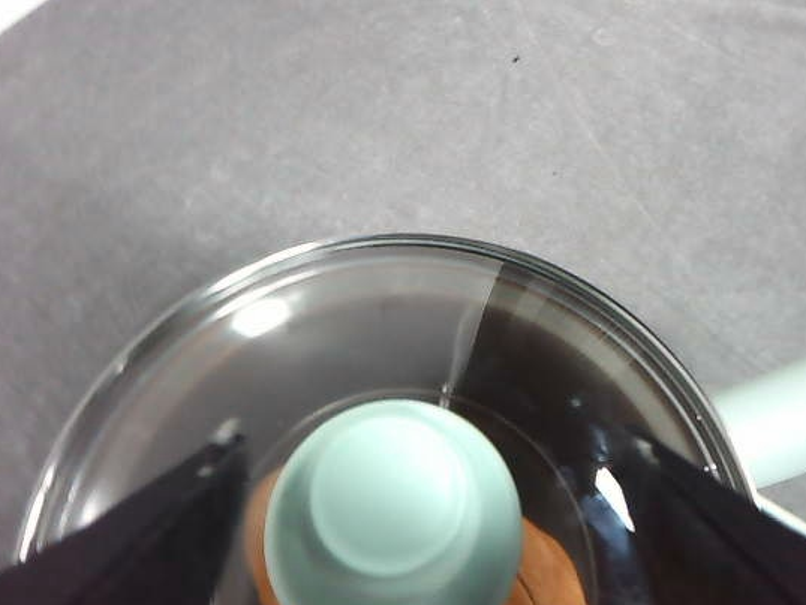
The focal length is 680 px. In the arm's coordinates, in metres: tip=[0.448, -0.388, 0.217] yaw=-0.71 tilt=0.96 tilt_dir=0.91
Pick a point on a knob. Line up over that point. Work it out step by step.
Knob: pixel (390, 518)
Going straight down, the gripper lands at: (437, 450)
Error right in the image: about -0.007 m
Error up in the image: about -0.015 m
Image right, in the arm's axes = (cos(yaw), sin(yaw)) = (cos(-0.71), sin(-0.71)) = (0.758, -0.652)
Image up, in the arm's axes = (-sin(yaw), cos(yaw)) = (0.652, 0.758)
Move = error right * image right + error up * image up = -0.007 * (0.758, -0.652) + (-0.015) * (0.652, 0.758) = (-0.015, -0.007) m
New position = tip + move = (0.448, -0.388) + (-0.015, -0.007) = (0.433, -0.395) m
Distance to move = sqrt((-0.015)^2 + (-0.007)^2) = 0.017 m
Lined up before moving (within 0.02 m)? 0.017 < 0.02, so yes
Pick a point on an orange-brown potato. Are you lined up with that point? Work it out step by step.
Orange-brown potato: pixel (546, 596)
Going straight down, the gripper lands at: (437, 450)
Error right in the image: about 0.020 m
Error up in the image: about -0.017 m
Image right, in the arm's axes = (cos(yaw), sin(yaw)) = (cos(-0.71), sin(-0.71)) = (0.758, -0.652)
Image up, in the arm's axes = (-sin(yaw), cos(yaw)) = (0.652, 0.758)
Move = error right * image right + error up * image up = 0.020 * (0.758, -0.652) + (-0.017) * (0.652, 0.758) = (0.004, -0.026) m
New position = tip + move = (0.448, -0.388) + (0.004, -0.026) = (0.452, -0.414) m
Distance to move = sqrt(0.004^2 + (-0.026)^2) = 0.026 m
Lined up (within 0.02 m)? 0.026 >= 0.02, so no
